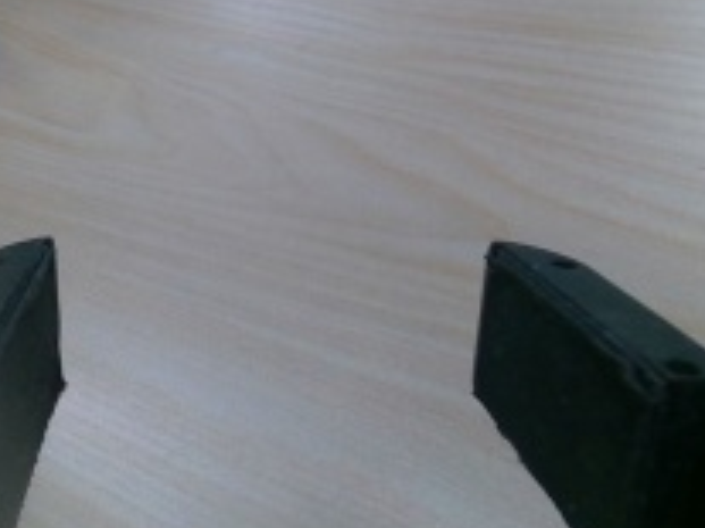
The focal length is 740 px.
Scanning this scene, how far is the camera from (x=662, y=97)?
22.2 centimetres

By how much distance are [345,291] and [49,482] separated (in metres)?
0.082

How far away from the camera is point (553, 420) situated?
9.1cm

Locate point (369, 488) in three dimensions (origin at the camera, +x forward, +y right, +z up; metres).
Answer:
(0.156, 0.003, -0.046)

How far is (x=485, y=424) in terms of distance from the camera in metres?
0.165

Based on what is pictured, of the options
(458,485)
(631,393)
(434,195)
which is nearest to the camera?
(631,393)

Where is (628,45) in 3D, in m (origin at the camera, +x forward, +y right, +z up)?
(0.235, 0.079, 0.064)

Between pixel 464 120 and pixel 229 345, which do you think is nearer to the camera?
pixel 229 345

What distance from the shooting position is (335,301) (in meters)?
0.182

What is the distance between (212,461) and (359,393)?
0.117 ft

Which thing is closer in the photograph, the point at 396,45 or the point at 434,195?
the point at 434,195

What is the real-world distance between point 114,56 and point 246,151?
0.225 feet

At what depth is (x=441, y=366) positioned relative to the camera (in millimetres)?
172

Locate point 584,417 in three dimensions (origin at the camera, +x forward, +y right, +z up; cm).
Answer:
(8.5, 2.4, -1.6)

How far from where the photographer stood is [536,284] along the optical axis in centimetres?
9.5

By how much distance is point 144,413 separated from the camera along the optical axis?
16.4 centimetres

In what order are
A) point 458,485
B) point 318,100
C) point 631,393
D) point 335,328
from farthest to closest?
1. point 318,100
2. point 335,328
3. point 458,485
4. point 631,393

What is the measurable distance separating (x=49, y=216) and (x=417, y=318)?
4.12 inches

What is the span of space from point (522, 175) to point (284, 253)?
2.60 inches

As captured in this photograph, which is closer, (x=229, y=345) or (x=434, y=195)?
(x=229, y=345)

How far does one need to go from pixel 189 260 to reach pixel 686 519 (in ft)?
0.442

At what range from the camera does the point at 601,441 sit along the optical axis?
83 mm

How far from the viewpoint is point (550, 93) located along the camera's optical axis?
0.734 ft
